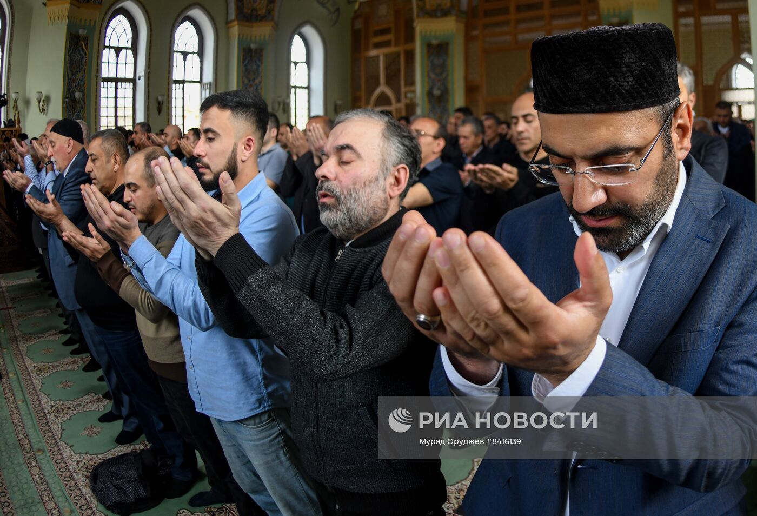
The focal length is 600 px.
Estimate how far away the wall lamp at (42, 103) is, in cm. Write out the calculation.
Edges: (41, 91), (43, 114)
Physical size: about 32.6 cm
Apparent size = sqrt((43 - 41)^2 + (114 - 91)^2) = 23 px
Distance from the camera = focal length * physical size / apparent size = 600 * 32.6 / 23 = 850.4 cm
